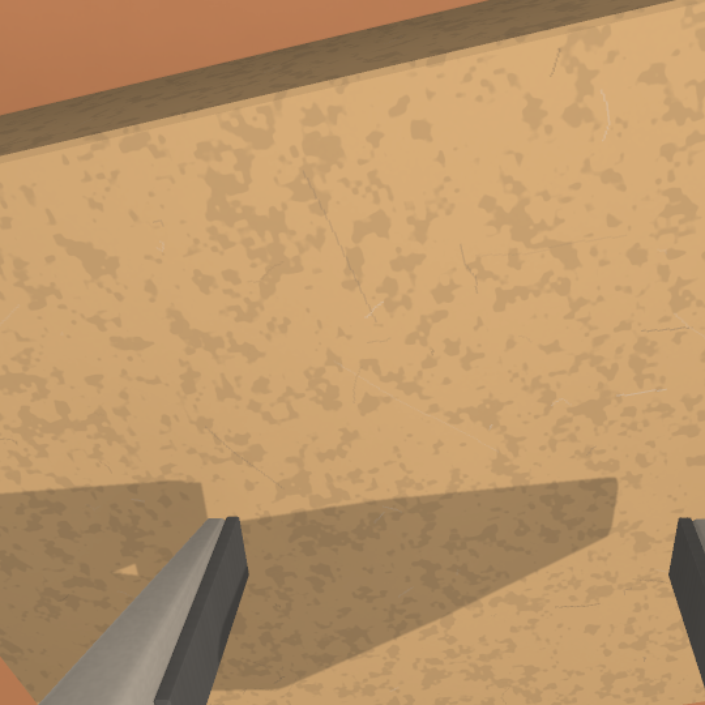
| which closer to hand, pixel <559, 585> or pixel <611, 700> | Pixel <559, 585>. |
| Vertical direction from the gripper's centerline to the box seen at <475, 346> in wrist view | Up. |
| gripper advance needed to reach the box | 0.5 in. |
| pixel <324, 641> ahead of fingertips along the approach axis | 0.5 in. |
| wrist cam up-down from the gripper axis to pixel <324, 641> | Down: 1.4 in. |
